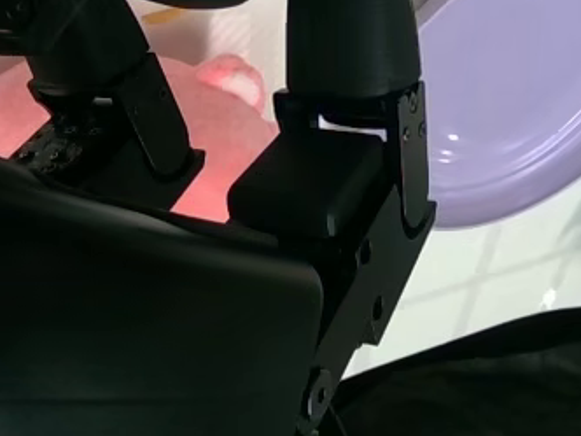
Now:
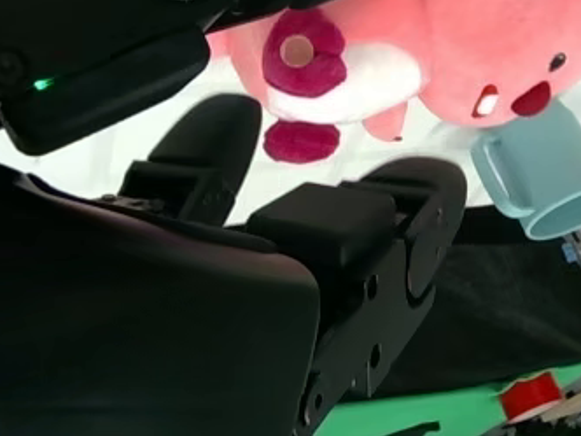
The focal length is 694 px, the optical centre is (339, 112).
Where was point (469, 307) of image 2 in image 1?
out of view
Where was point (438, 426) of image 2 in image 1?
out of view
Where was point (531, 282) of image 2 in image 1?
out of view
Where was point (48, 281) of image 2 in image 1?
on the gripper
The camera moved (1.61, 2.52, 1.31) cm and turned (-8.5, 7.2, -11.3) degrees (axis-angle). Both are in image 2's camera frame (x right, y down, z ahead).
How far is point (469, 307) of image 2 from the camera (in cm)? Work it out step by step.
Same point in image 1: out of view, so can't triangulate
Estimated depth: about 104.4 cm
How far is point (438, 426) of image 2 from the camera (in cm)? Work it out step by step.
Same point in image 1: out of view, so can't triangulate
Estimated depth: about 111.6 cm
